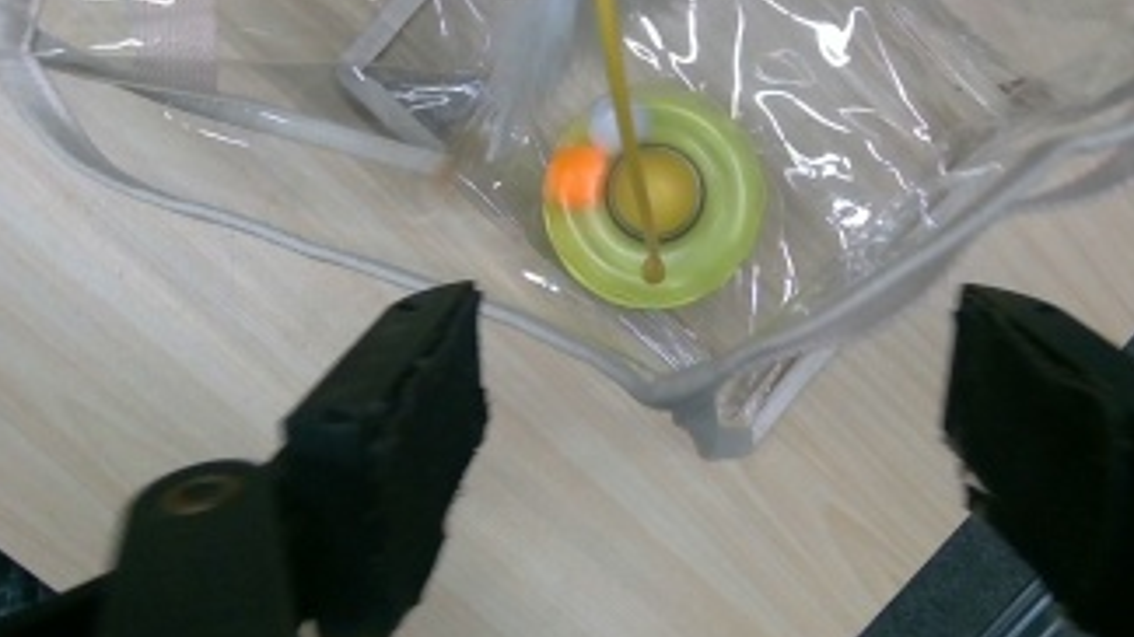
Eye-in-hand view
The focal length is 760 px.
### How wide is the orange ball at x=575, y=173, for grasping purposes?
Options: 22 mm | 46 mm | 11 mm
22 mm

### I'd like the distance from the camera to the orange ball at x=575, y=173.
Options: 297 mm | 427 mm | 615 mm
297 mm

